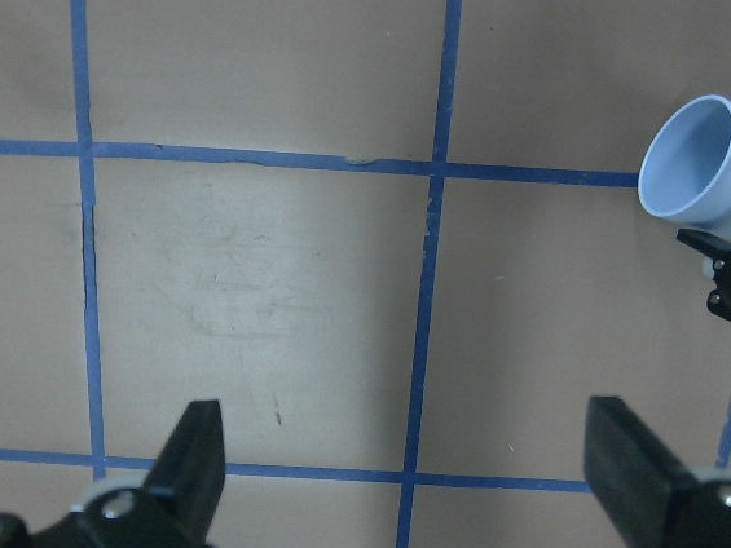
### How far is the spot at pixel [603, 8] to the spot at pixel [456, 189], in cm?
14.7 cm

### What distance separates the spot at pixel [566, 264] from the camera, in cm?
42.9 cm

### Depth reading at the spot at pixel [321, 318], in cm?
43.7 cm

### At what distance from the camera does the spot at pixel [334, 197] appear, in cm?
41.5 cm

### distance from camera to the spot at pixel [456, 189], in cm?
41.5 cm

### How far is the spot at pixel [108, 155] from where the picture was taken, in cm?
40.7 cm

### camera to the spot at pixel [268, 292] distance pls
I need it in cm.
43.2 cm

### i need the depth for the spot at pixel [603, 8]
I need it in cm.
38.6 cm

